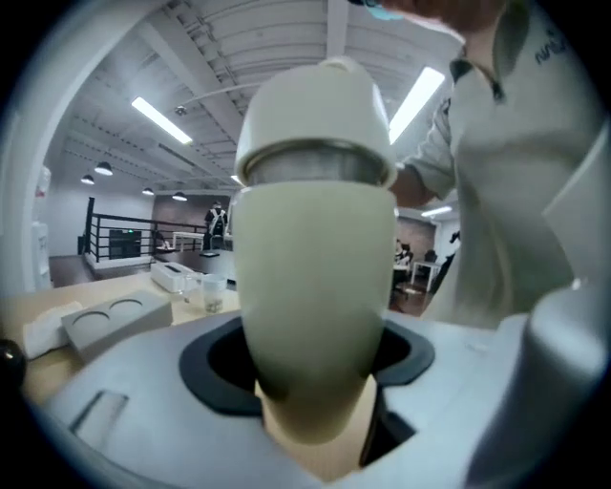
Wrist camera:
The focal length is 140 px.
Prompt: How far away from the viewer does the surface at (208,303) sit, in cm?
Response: 34.2 cm.

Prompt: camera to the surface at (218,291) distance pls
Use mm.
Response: 350 mm.

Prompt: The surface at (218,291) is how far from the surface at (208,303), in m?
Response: 0.048 m.

